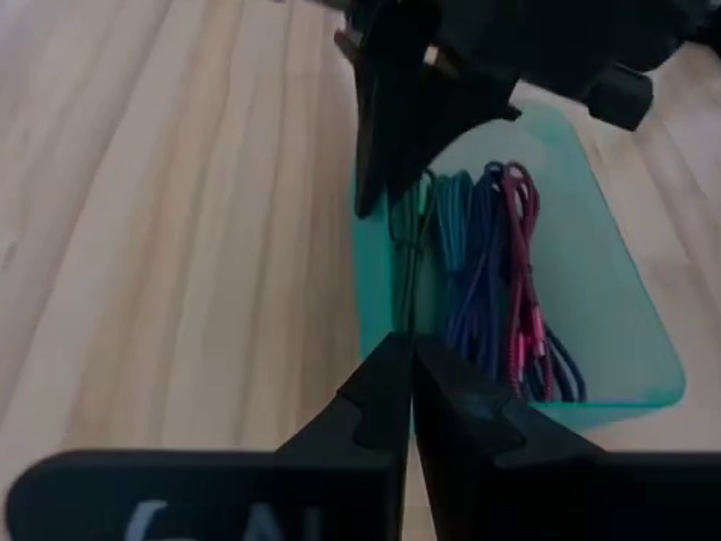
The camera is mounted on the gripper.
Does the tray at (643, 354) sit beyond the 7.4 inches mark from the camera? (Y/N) Y
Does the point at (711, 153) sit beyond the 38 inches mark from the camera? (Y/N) N
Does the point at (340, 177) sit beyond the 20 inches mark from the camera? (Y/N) N
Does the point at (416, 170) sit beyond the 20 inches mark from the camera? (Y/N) N
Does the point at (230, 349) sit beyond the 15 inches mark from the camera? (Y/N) N
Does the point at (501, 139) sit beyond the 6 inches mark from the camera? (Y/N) Y
